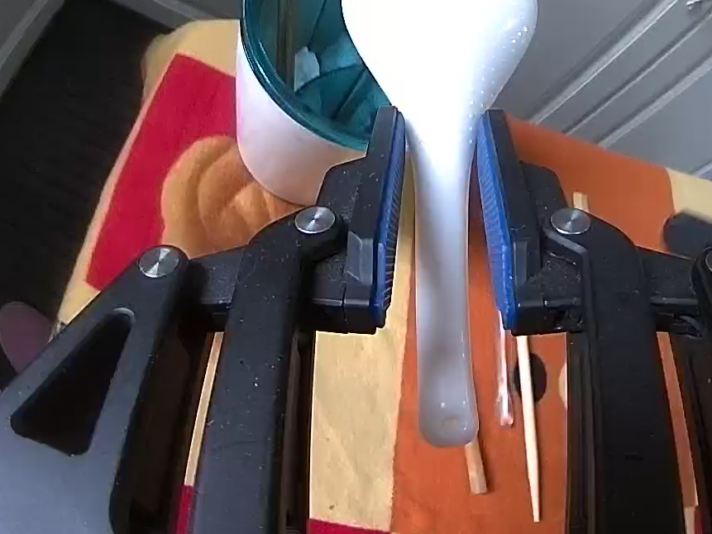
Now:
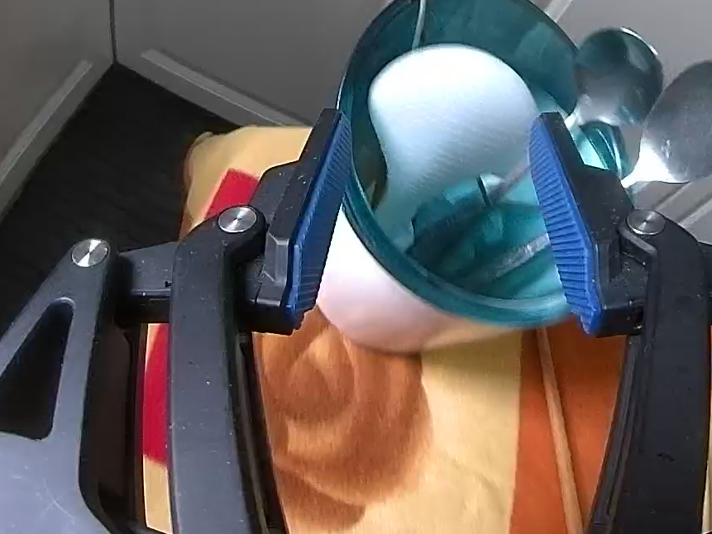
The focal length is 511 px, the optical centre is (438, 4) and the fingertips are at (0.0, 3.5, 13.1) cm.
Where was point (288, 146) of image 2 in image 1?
[220, 35]
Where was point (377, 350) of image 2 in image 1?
[292, 203]
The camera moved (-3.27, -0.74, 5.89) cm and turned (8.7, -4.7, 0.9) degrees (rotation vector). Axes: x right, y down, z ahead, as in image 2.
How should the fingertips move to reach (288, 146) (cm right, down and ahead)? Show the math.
Same point in image 1: (220, 35)
Lens distortion: too large to triangulate
Depth ≈ 27.3 cm
Right of the camera ≈ -8.5 cm
Down from the camera ≈ 8.0 cm
Offset = (right, down, depth) - fingertips = (-8.5, 8.0, 27.3) - (0.0, 3.5, 13.1) = (-8.5, 4.5, 14.2) cm
Between the fingers? no
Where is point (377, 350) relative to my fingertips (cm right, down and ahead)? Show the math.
Same point in image 1: (292, 203)
Lens distortion: too large to triangulate
Depth ≈ 20.2 cm
Right of the camera ≈ -2.9 cm
Down from the camera ≈ 16.6 cm
Offset = (right, down, depth) - fingertips = (-2.9, 16.6, 20.2) - (0.0, 3.5, 13.1) = (-2.9, 13.1, 7.1) cm
Between the fingers? no
